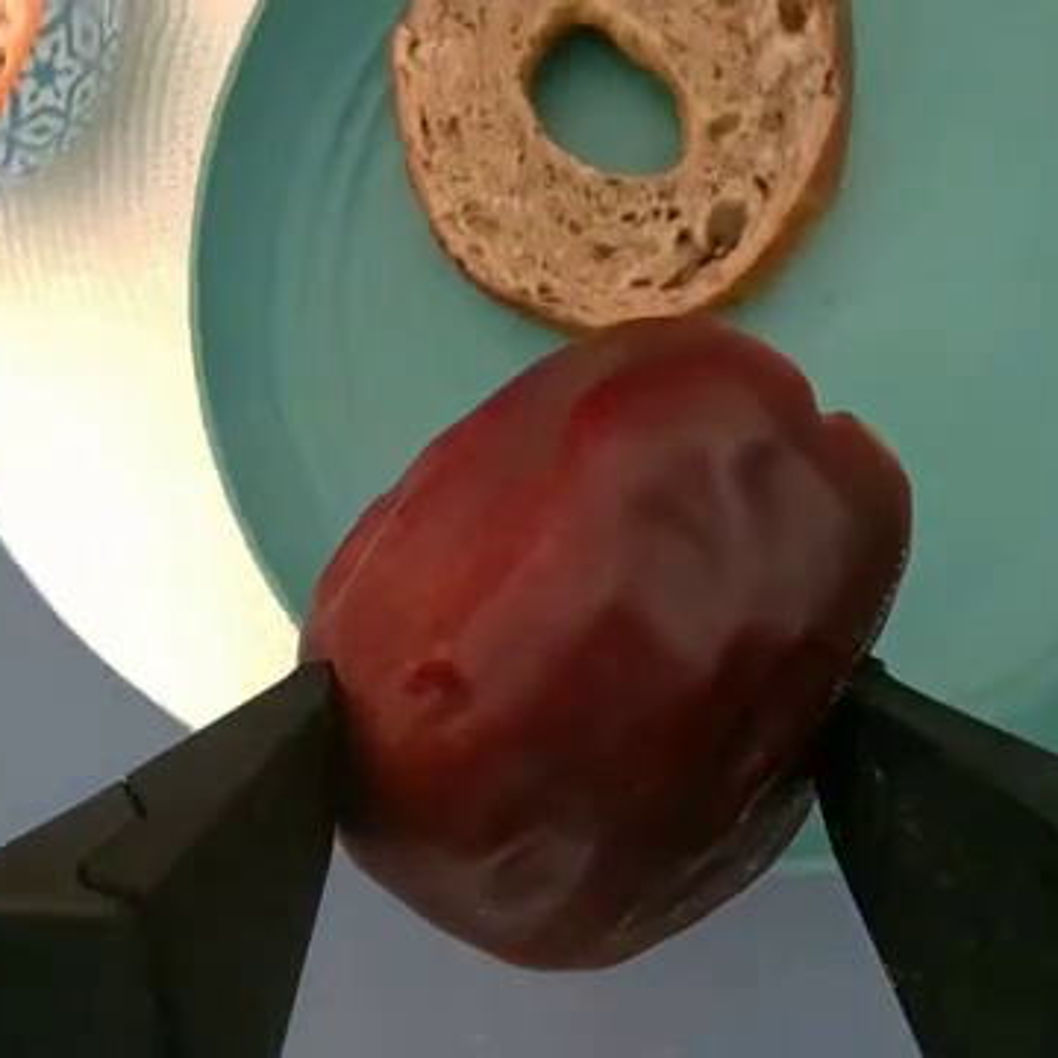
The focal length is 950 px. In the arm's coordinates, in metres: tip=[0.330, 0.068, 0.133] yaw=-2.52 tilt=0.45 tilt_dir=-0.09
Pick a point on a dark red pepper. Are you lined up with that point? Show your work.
Dark red pepper: pixel (609, 636)
Where the gripper would land: (570, 692)
Gap right in the image ≈ 0.008 m
Gap up in the image ≈ 0.011 m
Image right, in the arm's axes = (cos(yaw), sin(yaw)) = (cos(-2.52), sin(-2.52)) = (-0.813, -0.582)
Image up, in the arm's axes = (-sin(yaw), cos(yaw)) = (0.582, -0.813)
Move = gap right × image right + gap up × image up = 0.008 × (-0.813, -0.582) + 0.011 × (0.582, -0.813) = (0.000, -0.014) m
New position = tip + move = (0.330, 0.068) + (0.000, -0.014) = (0.330, 0.054) m
Length of the move = √(0.000² + (-0.014)²) = 0.014 m
Lined up (within 0.02 m)? 0.014 < 0.02, so yes
